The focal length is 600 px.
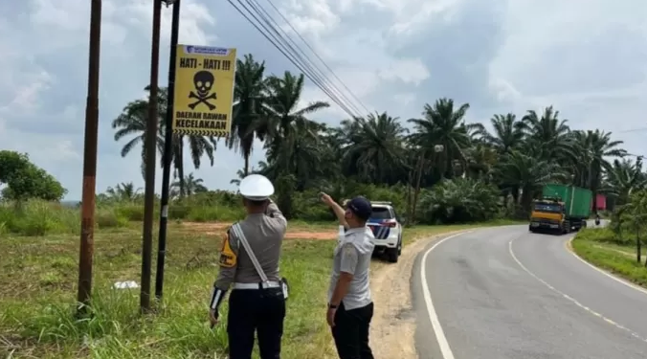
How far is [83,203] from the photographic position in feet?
22.7

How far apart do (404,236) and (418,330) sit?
24310 mm

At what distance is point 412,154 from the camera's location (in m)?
69.5

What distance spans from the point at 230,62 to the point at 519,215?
206 ft

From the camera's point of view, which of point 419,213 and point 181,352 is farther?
point 419,213

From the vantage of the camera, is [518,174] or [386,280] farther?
[518,174]

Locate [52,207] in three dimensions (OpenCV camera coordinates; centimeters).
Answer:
(-1258, 129, 2790)

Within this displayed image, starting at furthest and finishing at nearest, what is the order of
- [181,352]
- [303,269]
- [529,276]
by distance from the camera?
[529,276] → [303,269] → [181,352]

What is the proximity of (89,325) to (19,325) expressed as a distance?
0.88 m

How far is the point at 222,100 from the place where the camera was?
25.1ft

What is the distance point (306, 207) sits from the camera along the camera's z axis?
5150 centimetres

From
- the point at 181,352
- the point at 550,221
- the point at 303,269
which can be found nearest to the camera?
the point at 181,352

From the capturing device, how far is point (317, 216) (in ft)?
166

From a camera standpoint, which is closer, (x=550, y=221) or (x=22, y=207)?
(x=22, y=207)

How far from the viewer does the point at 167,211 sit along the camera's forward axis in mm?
8123

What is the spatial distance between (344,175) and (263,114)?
1568cm

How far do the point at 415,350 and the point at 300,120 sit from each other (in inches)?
1831

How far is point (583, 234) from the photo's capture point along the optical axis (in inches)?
1660

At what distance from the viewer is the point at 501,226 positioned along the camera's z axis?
5213 cm

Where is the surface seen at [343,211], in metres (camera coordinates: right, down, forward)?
(0.18, 0.29, 5.51)

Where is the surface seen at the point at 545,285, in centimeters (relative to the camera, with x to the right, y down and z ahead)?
(567, 272, 1530)

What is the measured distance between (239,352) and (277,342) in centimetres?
32

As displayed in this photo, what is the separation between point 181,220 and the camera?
38819mm
